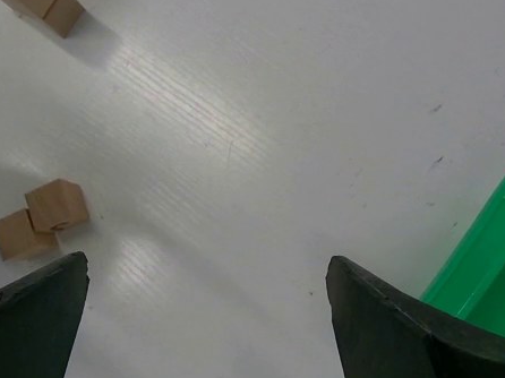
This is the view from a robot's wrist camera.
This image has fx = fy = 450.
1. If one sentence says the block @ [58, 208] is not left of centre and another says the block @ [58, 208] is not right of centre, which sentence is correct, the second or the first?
The second.
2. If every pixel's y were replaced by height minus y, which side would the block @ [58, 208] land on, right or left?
Left.
